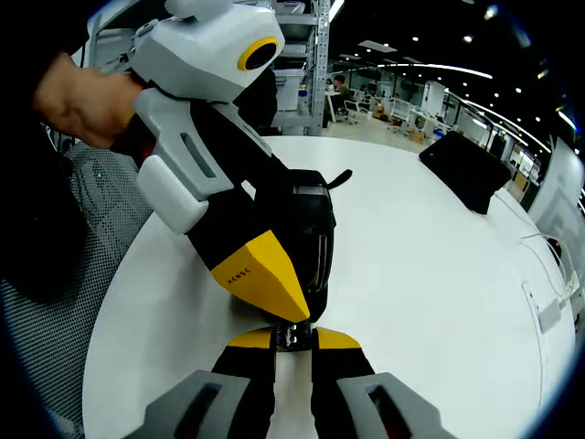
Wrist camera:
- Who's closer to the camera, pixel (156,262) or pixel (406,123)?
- pixel (156,262)
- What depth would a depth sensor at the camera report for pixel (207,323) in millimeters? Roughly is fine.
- ~126 mm
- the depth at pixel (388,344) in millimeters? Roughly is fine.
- ~118 mm
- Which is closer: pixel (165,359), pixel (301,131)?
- pixel (165,359)
